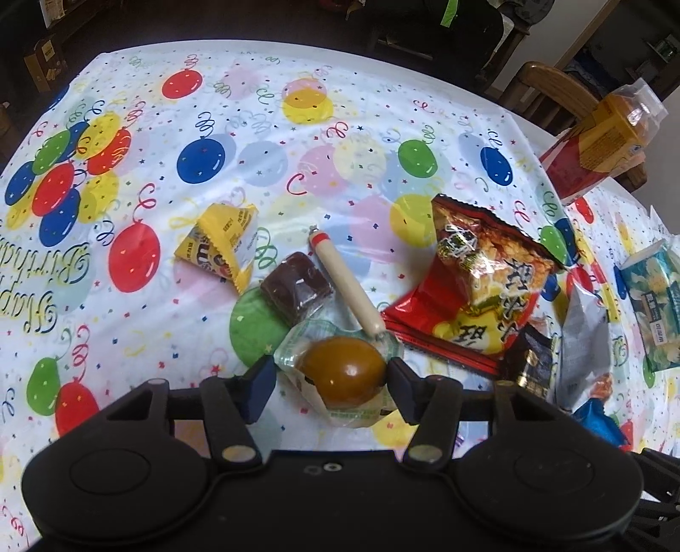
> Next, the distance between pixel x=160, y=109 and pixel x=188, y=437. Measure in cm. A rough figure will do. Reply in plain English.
The direct distance between pixel x=160, y=109 and pixel x=188, y=437 works out to 26 cm.
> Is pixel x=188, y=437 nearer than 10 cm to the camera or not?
No.
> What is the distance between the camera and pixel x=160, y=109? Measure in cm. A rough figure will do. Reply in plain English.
From the viewpoint of this photo, pixel x=160, y=109 is 22 cm away.
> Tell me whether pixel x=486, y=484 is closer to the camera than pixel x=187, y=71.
Yes.
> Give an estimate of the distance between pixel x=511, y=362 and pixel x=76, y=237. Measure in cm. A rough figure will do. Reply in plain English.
The straight-line distance between pixel x=511, y=362 and pixel x=76, y=237 is 33 cm.
